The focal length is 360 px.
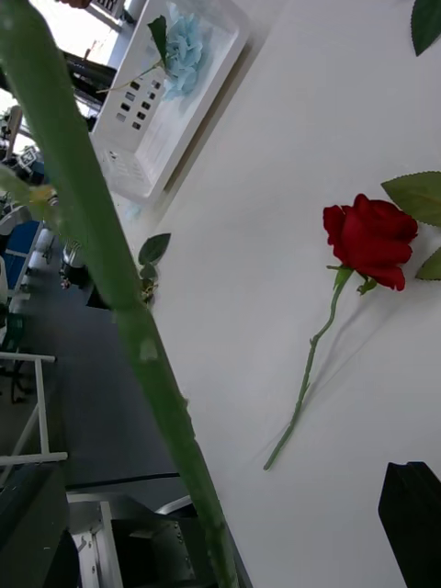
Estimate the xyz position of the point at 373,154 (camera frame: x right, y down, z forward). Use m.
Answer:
(0.168, -0.150, 0.383)

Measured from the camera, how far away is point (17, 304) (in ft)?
15.868

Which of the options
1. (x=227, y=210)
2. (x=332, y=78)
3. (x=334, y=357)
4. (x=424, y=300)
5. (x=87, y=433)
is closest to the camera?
(x=424, y=300)

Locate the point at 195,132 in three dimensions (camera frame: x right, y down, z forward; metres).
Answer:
(-0.039, -0.310, 0.685)

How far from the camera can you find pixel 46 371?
3.524 metres

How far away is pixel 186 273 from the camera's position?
619 mm

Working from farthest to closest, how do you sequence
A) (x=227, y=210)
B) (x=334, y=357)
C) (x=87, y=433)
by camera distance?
(x=87, y=433)
(x=227, y=210)
(x=334, y=357)

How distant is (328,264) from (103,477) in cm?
232.7

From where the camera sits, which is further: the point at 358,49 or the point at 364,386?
the point at 358,49

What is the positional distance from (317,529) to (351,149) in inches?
15.89

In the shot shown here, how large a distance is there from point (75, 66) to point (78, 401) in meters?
2.367

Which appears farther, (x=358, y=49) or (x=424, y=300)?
(x=358, y=49)

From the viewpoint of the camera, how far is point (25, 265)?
4.483 meters

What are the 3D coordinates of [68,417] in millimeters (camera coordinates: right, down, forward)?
(-1178, 978, 2870)

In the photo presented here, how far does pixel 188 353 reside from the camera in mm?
571

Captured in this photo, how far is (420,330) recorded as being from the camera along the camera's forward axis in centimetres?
31.4

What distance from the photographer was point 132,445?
80.36 inches

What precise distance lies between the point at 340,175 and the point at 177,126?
0.437m

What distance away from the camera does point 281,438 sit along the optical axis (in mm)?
404

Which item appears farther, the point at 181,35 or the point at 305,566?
the point at 181,35

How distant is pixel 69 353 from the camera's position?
3.120 meters

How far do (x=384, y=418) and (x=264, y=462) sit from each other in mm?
158

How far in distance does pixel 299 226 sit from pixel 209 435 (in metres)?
0.304
